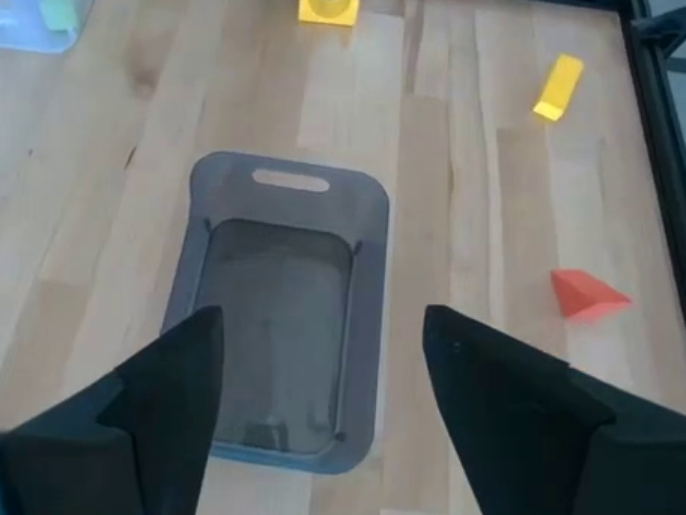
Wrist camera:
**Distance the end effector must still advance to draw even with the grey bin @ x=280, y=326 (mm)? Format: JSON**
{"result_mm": 239}

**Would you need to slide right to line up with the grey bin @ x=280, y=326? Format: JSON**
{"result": false}

